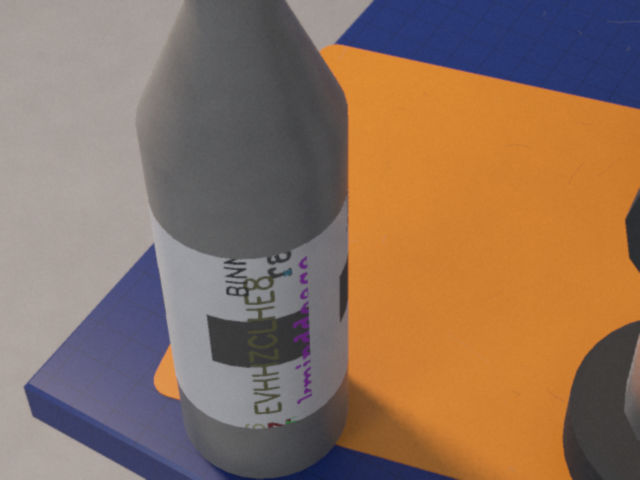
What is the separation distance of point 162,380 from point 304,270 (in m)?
0.16

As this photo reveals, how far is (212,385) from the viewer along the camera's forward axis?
0.57 m

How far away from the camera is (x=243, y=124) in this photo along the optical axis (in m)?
0.46

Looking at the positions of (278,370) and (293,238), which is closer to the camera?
(293,238)

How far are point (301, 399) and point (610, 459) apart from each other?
0.13 meters

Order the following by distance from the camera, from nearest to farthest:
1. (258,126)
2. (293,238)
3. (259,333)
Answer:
1. (258,126)
2. (293,238)
3. (259,333)

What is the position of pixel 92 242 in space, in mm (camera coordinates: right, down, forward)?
(-271, 3, 1666)

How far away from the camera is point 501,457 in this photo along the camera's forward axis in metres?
0.62

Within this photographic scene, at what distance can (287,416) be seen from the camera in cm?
58.1

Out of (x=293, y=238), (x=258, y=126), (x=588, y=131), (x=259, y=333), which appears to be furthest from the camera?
(x=588, y=131)

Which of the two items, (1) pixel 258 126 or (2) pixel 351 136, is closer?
(1) pixel 258 126

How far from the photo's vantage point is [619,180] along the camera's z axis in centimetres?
72.8

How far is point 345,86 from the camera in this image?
77.8cm

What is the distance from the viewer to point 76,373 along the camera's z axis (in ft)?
2.15

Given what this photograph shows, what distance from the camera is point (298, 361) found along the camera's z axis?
555mm

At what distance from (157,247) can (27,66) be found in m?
1.40

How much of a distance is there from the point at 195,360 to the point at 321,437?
7.8cm

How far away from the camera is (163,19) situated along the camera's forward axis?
193.0 centimetres

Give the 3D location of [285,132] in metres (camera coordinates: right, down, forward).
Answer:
(-0.012, -0.036, 0.469)

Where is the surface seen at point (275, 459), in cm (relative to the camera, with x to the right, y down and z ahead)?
(-1.9, 9.5, 60.3)

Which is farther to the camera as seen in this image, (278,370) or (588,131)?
(588,131)

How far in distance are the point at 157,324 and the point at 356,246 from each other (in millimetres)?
108
